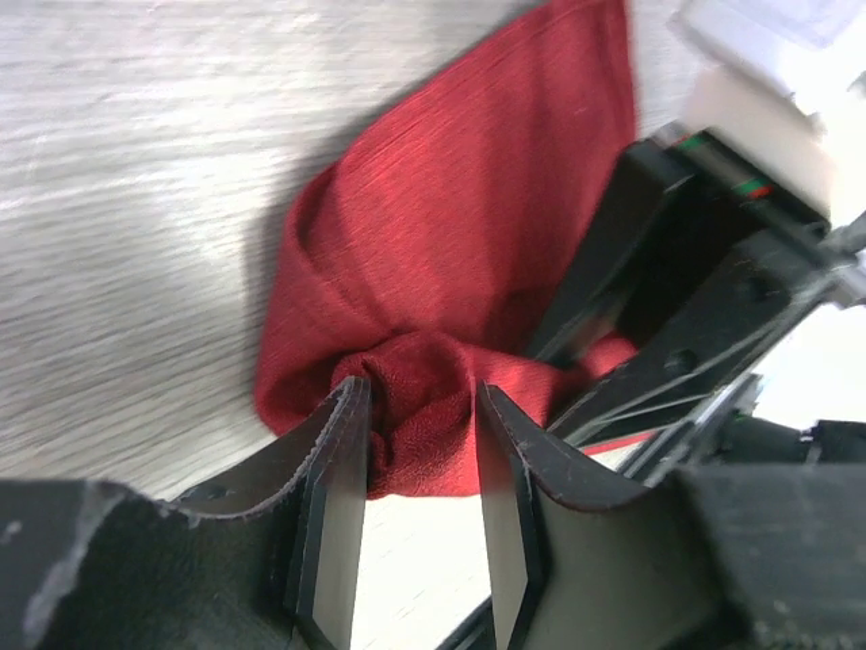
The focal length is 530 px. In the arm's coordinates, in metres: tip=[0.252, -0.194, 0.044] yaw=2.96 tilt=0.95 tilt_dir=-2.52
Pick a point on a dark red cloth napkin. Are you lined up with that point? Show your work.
Dark red cloth napkin: pixel (428, 249)
Where the gripper would land if lowered vertically: (405, 386)
Error right in the image ~ 0.030 m
Error up in the image ~ 0.035 m
Image right, in the arm's axes = (cos(yaw), sin(yaw)) = (cos(2.96), sin(2.96)) = (-0.984, 0.181)
Image up, in the arm's axes = (-sin(yaw), cos(yaw)) = (-0.181, -0.984)
Move = error right * image right + error up * image up = 0.030 * (-0.984, 0.181) + 0.035 * (-0.181, -0.984) = (-0.036, -0.029) m
New position = tip + move = (0.252, -0.194) + (-0.036, -0.029) = (0.216, -0.223) m
Length of the move = sqrt((-0.036)**2 + (-0.029)**2) = 0.046 m
Lined up (within 0.02 m)? 0.046 >= 0.02, so no
